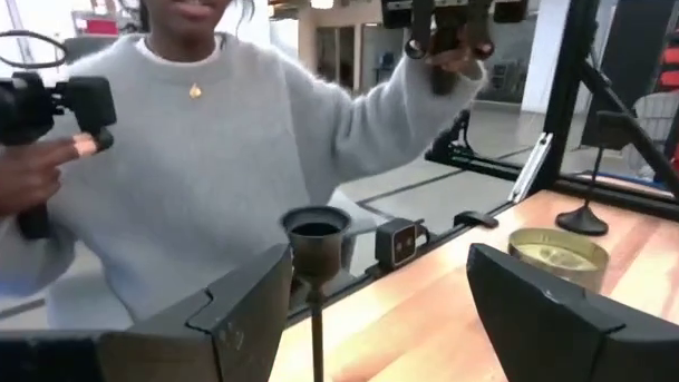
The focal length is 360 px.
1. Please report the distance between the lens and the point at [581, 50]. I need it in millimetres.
Approximately 599 millimetres
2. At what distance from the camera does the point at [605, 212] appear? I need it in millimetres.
Approximately 596 millimetres
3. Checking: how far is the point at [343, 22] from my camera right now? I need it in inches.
Approximately 141.5 inches
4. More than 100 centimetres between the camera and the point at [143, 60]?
No
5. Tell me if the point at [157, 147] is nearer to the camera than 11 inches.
No
